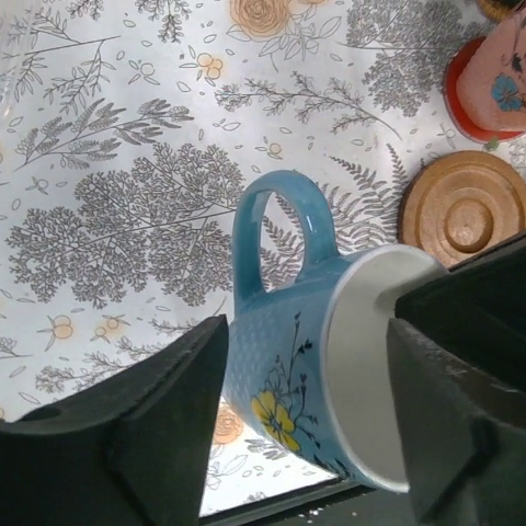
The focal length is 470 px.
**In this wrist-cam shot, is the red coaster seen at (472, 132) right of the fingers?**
Yep.

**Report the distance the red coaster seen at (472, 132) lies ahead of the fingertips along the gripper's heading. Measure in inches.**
It's 8.6 inches.

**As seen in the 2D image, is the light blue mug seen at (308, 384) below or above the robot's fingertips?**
The light blue mug seen at (308, 384) appears below the robot's fingertips in the 2D image.

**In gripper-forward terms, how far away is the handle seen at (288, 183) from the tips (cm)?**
Still 5.0 centimetres.

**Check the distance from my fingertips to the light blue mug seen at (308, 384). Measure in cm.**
1.8 centimetres.

